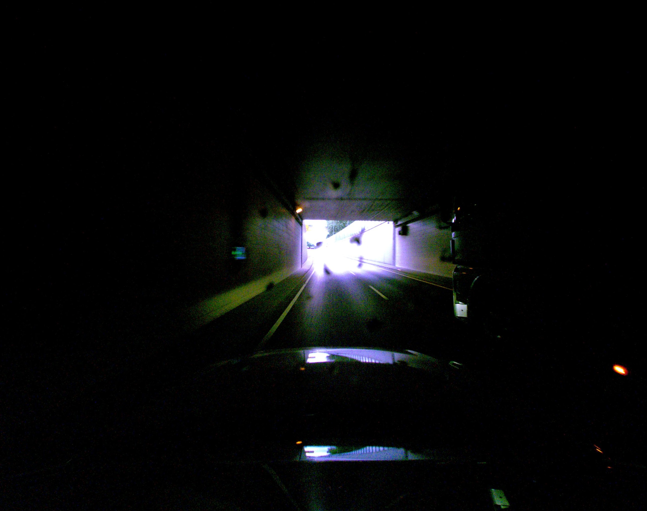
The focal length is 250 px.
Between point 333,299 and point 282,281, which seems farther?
point 282,281

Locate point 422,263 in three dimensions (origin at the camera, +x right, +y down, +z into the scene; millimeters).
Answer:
(6836, 570, 16920)

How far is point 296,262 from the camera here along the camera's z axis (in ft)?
61.1

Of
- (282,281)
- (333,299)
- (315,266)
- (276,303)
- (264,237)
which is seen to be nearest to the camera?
(276,303)

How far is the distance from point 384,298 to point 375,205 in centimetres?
953

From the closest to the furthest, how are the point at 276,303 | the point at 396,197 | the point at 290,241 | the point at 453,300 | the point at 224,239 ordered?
the point at 453,300 → the point at 224,239 → the point at 276,303 → the point at 396,197 → the point at 290,241

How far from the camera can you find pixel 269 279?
989 cm

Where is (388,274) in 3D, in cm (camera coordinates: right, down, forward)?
(443, 130, 1671)

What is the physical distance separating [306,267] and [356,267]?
5.11 m

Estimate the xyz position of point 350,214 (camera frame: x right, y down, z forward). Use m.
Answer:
(2.20, -3.32, 19.94)

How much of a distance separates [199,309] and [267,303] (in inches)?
103

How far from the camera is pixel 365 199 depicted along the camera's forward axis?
14.5 metres

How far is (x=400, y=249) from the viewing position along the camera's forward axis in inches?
853

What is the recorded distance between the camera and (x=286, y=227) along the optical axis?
14.1 m

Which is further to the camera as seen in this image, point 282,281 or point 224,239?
point 282,281

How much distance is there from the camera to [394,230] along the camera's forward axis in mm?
23362

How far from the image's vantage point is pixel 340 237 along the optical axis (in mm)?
71940

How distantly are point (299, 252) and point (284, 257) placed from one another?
25.1 feet

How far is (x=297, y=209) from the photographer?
58.5 feet

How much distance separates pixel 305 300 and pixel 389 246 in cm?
2013

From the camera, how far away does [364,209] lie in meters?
17.7

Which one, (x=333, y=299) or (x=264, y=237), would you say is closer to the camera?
(x=333, y=299)

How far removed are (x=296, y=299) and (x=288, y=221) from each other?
7.20 m
